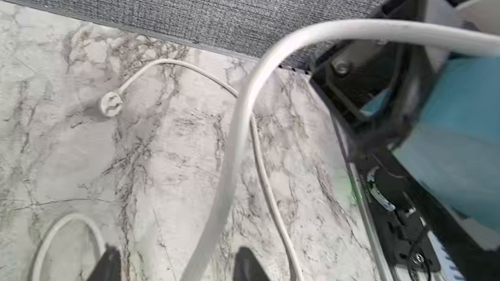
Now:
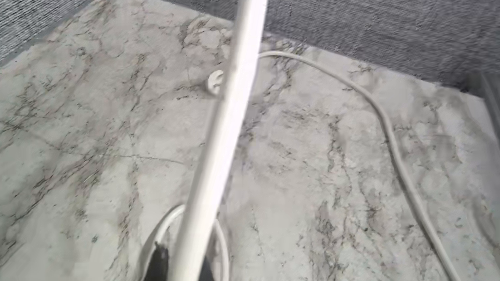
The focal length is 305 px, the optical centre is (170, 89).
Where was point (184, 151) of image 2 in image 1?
[86, 185]
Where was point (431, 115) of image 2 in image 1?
[287, 99]
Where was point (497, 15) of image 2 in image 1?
[323, 11]
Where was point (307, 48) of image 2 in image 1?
[189, 50]
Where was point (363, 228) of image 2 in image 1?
[246, 214]
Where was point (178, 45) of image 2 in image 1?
[63, 63]
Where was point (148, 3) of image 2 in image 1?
[21, 14]
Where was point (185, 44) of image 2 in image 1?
[71, 61]
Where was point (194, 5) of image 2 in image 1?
[75, 9]
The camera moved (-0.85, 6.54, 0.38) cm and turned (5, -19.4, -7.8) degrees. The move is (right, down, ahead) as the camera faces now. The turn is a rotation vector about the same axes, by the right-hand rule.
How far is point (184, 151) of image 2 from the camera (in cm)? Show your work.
Same point in image 1: (86, 185)
Lens distortion: small, but non-square pixels can throw off triangulation
Depth ≈ 37.9 cm
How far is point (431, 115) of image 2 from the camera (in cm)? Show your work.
Same point in image 1: (287, 99)
Lens distortion: small
With the camera's turn undone = (287, 99) rotated by (-5, 19.4, 7.8) degrees = (426, 159)
Disparity in y = 159 - 115 = 44 px
Pixels from centre = 159 - 89 = 70 px
Depth = (focal length × move down - pixels from centre × move ahead) / disparity = (305 × 6.54 - 70 × 0.38) / 44 = (1994.7 - 26.6) / 44 = 1968.1 / 44 = 44.7 cm
